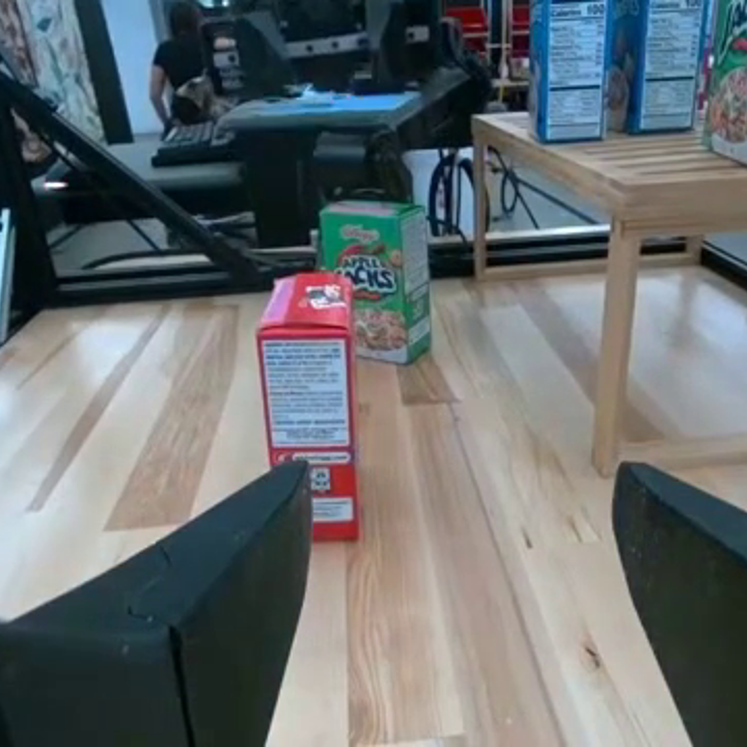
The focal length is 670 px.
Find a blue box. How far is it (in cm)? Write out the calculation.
Position in the image: (584, 65)
Edge pixels: (532, 70), (605, 72)
Size in the image = √((605 - 532)² + (72 - 70)²) = 73 px
True size ≈ 4.7 cm
Distance = focal length × true size / size in the image = 670 × 4.7 / 73 = 43.1 cm
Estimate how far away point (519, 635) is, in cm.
29.5
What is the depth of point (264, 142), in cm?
107.0
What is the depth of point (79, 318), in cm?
70.0
